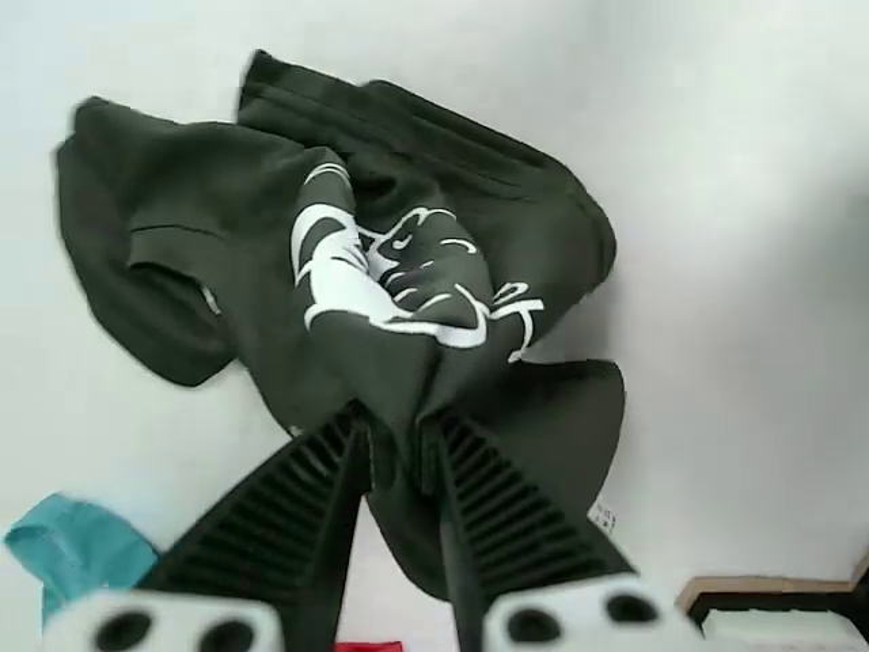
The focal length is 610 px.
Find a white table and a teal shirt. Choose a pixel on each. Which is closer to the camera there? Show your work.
White table: at (735, 165), depth ≈ 24.3 cm
Teal shirt: at (75, 542), depth ≈ 28.2 cm
Depths: 24.3 < 28.2
Closer: white table
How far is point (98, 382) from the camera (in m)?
0.301
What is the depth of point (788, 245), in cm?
24.5
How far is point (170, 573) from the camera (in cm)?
8.2
